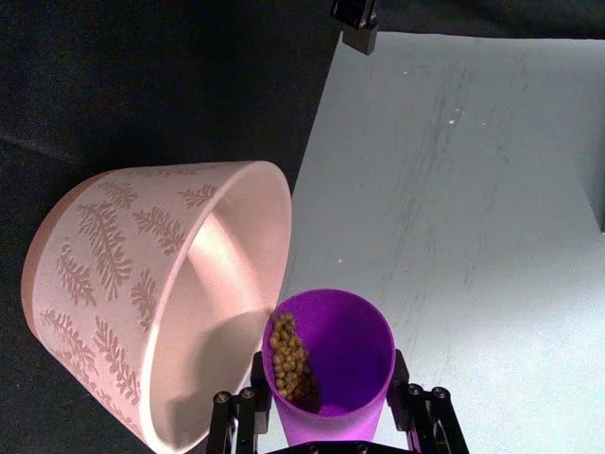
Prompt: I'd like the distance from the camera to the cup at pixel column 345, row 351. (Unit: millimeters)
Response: approximately 168 millimeters

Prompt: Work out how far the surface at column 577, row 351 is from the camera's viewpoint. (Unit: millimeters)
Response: approximately 634 millimeters

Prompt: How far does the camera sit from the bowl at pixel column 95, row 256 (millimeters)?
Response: approximately 132 millimeters

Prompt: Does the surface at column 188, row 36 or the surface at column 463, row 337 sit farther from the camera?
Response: the surface at column 463, row 337

